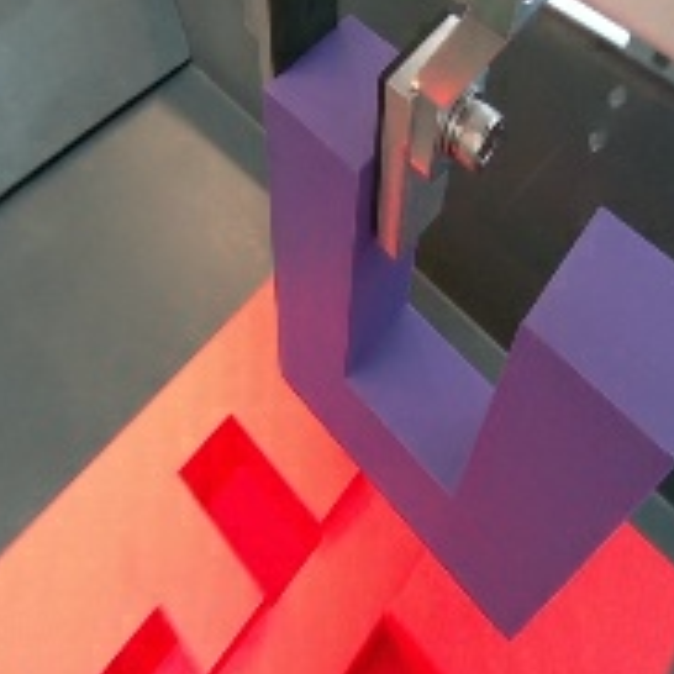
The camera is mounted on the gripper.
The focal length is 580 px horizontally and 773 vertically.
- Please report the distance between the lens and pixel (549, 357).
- The camera is 11.3 centimeters from pixel (549, 357).
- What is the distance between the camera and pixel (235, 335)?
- Depth: 31.0 centimeters.
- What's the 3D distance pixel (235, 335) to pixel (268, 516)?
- approx 7.5 centimeters
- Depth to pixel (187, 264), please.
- Approximately 39.7 centimeters.
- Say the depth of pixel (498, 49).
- Estimated at 11.1 centimeters.
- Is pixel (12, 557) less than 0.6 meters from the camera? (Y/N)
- Y.
